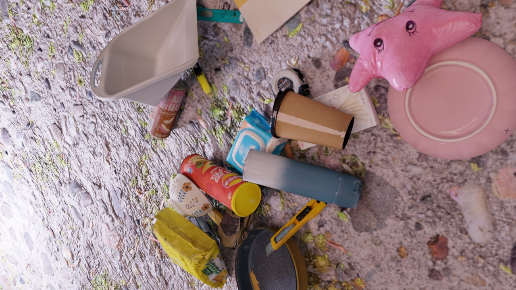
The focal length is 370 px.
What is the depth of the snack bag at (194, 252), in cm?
86.7
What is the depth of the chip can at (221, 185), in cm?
80.0
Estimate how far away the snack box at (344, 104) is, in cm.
68.1
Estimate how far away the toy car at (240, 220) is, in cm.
80.0
